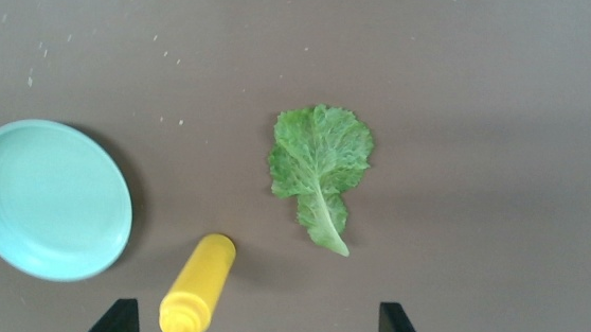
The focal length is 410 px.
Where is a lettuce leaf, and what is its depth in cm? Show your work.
Pixel: (323, 146)
Edges: (303, 225), (330, 107)
Apparent size = √((330 − 303)² + (225 − 107)²) = 121 px
True size ≈ 13.8 cm
Distance from the camera = focal length × true size ÷ apparent size = 410 × 13.8 ÷ 121 = 46.8 cm
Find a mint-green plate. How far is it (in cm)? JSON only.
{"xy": [50, 205], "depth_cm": 50.2}
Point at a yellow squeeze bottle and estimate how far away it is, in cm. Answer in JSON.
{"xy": [189, 302], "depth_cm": 36.6}
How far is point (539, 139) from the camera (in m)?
0.449
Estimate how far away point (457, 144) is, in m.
0.456
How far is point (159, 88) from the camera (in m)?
0.459
